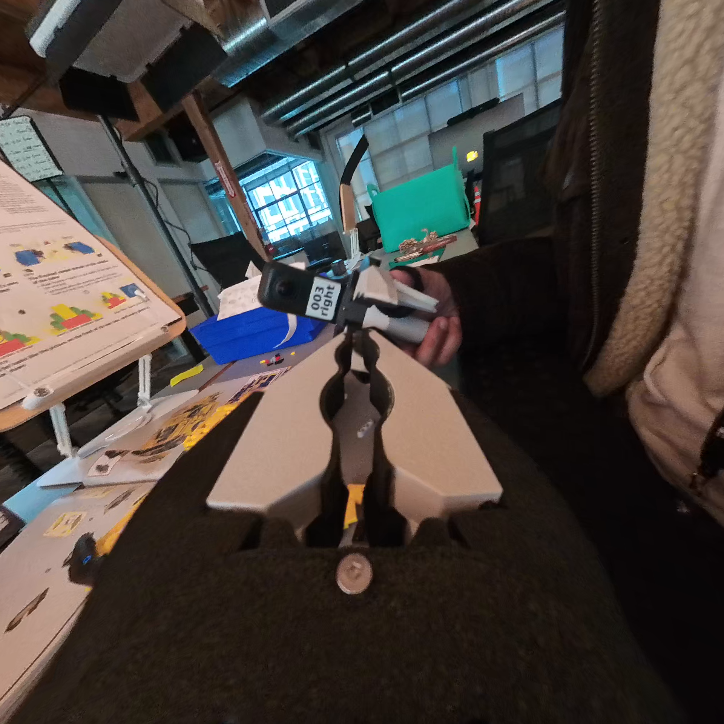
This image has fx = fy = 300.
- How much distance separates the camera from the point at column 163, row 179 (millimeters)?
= 4699
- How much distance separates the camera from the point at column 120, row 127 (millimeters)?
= 4108
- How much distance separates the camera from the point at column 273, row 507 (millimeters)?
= 63
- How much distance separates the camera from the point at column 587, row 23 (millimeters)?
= 202
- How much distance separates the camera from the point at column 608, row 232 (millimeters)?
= 190
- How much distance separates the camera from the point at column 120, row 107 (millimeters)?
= 707
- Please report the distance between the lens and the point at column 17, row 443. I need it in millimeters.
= 1770
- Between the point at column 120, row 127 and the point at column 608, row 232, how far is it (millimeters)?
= 6054
